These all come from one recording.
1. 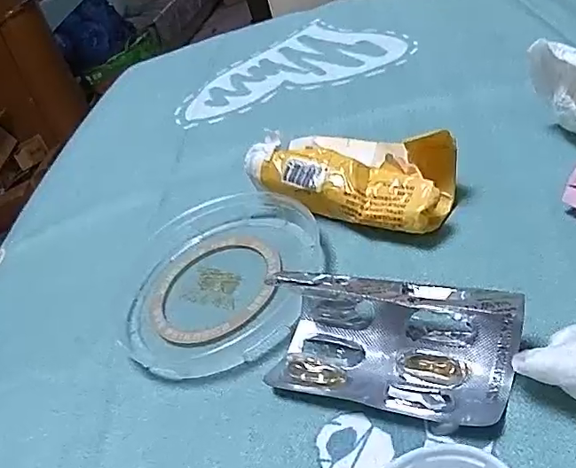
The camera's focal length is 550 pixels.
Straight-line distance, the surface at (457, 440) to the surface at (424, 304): 3.8cm.
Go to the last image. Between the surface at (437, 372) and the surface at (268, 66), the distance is 30.4cm.
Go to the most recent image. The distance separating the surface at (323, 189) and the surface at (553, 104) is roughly 10.8cm.
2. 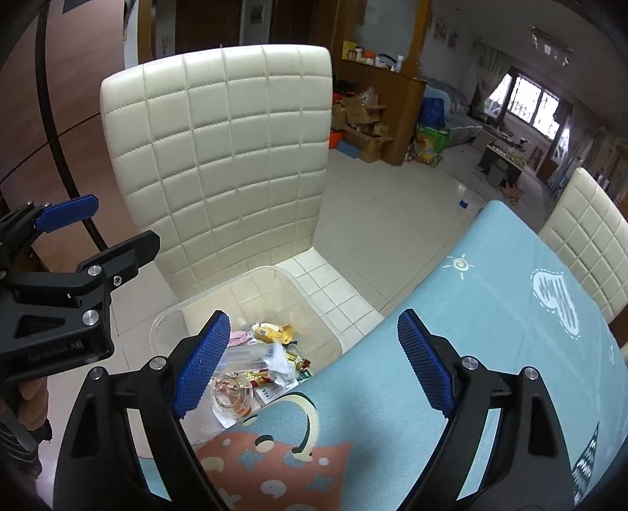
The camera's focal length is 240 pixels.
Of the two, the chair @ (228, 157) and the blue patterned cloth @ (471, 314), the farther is the chair.
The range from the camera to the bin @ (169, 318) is 33.1cm.
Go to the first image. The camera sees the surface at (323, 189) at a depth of 20.9cm.
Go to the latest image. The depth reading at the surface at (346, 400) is 15.9cm.
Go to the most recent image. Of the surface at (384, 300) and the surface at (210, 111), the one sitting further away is the surface at (384, 300).
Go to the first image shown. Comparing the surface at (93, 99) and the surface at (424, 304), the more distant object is the surface at (93, 99).
